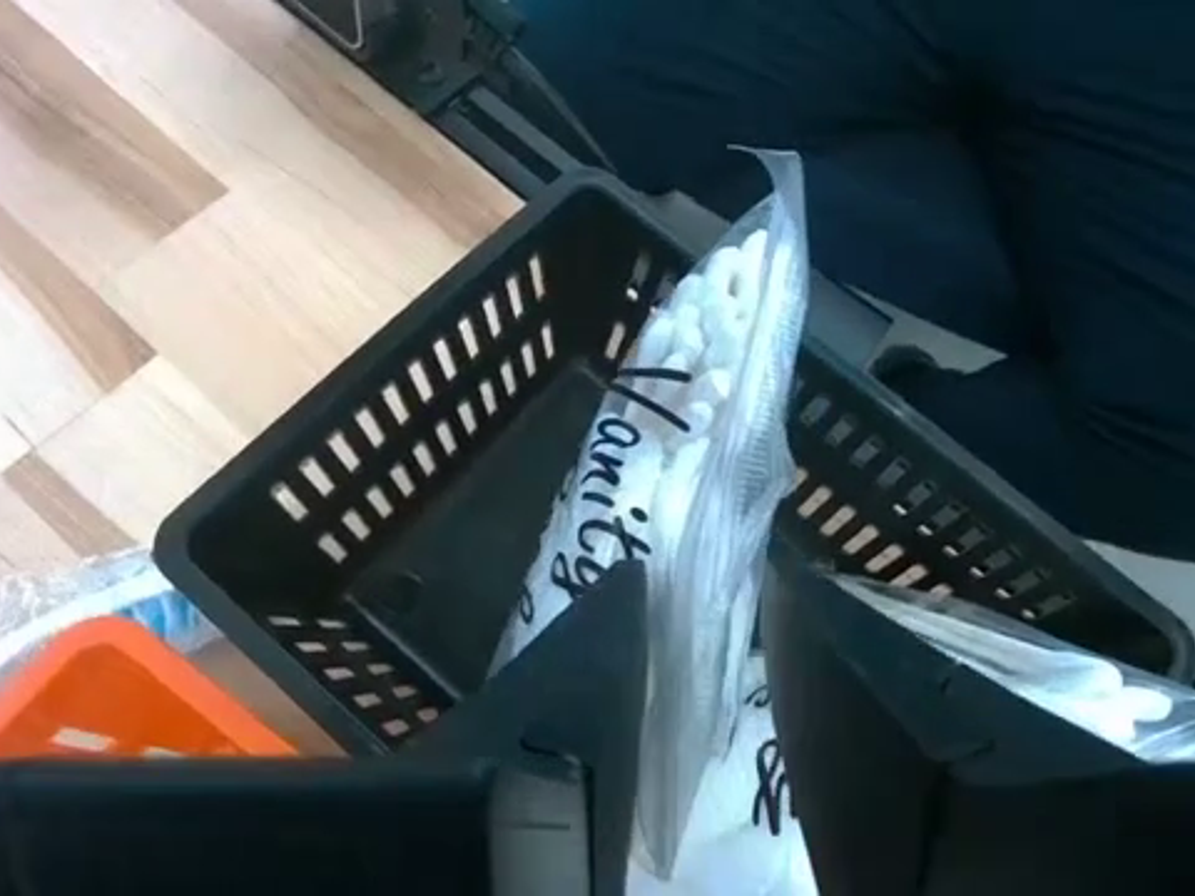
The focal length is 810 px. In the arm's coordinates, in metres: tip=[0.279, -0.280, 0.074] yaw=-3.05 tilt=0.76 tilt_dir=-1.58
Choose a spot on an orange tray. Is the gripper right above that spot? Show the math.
Orange tray: pixel (118, 710)
Where the gripper would land: (717, 596)
Error right in the image ≈ -0.094 m
Error up in the image ≈ -0.012 m
Image right, in the arm's axes = (cos(yaw), sin(yaw)) = (cos(-3.05), sin(-3.05)) = (-0.996, -0.091)
Image up, in the arm's axes = (-sin(yaw), cos(yaw)) = (0.091, -0.996)
Move = error right × image right + error up × image up = -0.094 × (-0.996, -0.091) + (-0.012) × (0.091, -0.996) = (0.093, 0.021) m
Goal = tip + move = (0.279, -0.280) + (0.093, 0.021) = (0.372, -0.259) m
Distance to move = √(0.093² + 0.021²) = 0.095 m
Lined up (within 0.02 m)? 0.095 ≥ 0.02, so no
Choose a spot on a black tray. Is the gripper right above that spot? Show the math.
Black tray: pixel (377, 461)
Where the gripper would land: (717, 596)
Error right in the image ≈ -0.060 m
Error up in the image ≈ 0.039 m
Image right, in the arm's axes = (cos(yaw), sin(yaw)) = (cos(-3.05), sin(-3.05)) = (-0.996, -0.091)
Image up, in the arm's axes = (-sin(yaw), cos(yaw)) = (0.091, -0.996)
Move = error right × image right + error up × image up = -0.060 × (-0.996, -0.091) + 0.039 × (0.091, -0.996) = (0.063, -0.033) m
Goal = tip + move = (0.279, -0.280) + (0.063, -0.033) = (0.342, -0.313) m
Distance to move = √(0.063² + (-0.033)²) = 0.071 m
Lined up (within 0.02 m)? 0.071 ≥ 0.02, so no
